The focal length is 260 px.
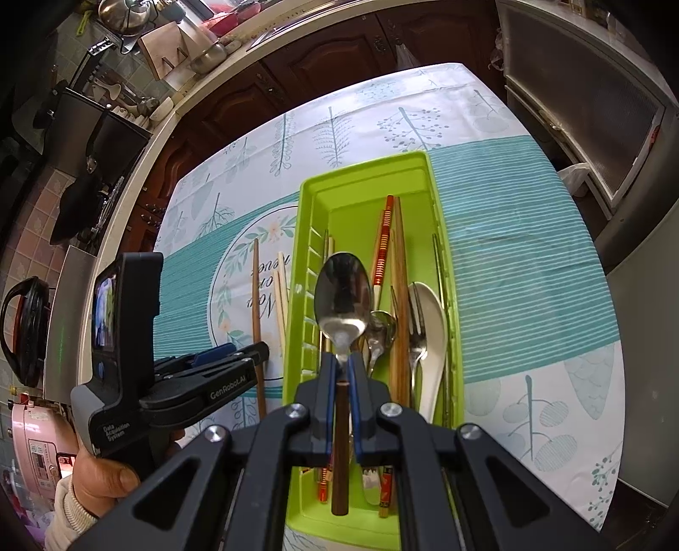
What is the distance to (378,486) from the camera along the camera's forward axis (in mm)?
160

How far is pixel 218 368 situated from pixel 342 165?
10.01 inches

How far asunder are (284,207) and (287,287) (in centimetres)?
10.9

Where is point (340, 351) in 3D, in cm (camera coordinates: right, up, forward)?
(0.0, -3.0, 12.9)

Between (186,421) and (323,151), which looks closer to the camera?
(186,421)

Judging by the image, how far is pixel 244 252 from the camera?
0.998ft

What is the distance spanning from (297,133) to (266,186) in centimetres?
11.0

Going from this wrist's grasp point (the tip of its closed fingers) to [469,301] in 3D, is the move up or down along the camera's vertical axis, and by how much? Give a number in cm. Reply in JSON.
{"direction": "up", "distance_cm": 2.9}

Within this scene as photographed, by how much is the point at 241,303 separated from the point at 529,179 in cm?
33.4

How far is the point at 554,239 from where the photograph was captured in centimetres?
16.3

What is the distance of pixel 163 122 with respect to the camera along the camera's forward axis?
2.027ft

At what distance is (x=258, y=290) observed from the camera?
27.2cm

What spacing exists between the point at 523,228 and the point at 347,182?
16.5cm

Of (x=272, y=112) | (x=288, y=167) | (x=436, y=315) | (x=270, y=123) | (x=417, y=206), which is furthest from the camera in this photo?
(x=272, y=112)

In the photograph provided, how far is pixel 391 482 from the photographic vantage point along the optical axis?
5.97 inches

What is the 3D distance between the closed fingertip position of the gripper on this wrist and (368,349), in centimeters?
6.4

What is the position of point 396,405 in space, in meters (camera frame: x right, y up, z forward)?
(0.019, -0.040, 0.083)

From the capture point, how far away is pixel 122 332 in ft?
0.334

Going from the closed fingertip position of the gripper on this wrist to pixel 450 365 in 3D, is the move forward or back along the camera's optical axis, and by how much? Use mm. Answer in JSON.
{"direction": "forward", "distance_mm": 25}

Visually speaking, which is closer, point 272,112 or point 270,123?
point 270,123

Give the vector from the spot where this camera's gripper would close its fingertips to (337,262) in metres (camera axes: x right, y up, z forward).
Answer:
(-0.003, 0.052, 0.009)

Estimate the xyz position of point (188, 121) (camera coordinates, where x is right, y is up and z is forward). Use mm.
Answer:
(-541, 607, 654)

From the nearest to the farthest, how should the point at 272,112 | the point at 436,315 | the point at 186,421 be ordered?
1. the point at 186,421
2. the point at 436,315
3. the point at 272,112

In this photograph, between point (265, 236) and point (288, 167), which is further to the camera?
point (288, 167)

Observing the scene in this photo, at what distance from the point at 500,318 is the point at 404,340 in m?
0.078

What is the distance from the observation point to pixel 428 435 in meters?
0.066

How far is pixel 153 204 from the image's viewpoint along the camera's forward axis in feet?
1.823
